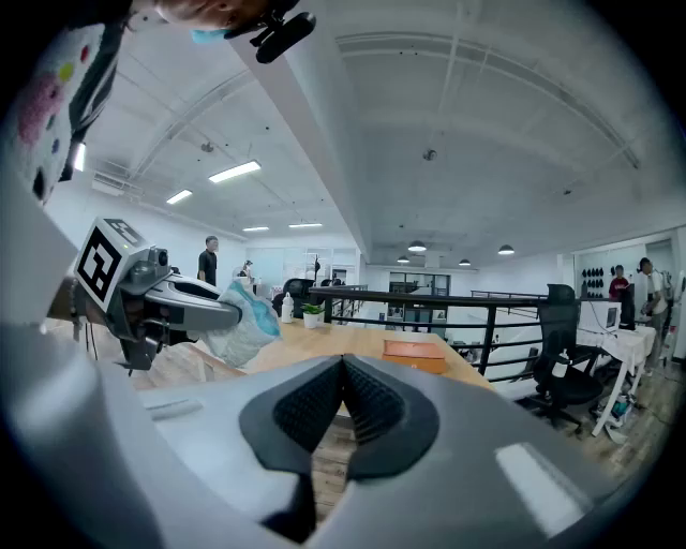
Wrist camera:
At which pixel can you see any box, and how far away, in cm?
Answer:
[415, 356], 55 centimetres
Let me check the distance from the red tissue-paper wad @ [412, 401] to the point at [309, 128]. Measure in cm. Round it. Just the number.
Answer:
not in this picture
